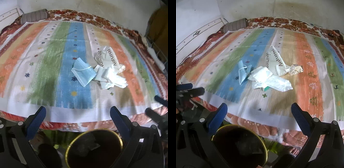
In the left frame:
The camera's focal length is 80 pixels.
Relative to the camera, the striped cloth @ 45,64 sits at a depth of 308 mm.
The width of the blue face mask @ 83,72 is 90 mm.
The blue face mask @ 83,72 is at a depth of 272 mm.
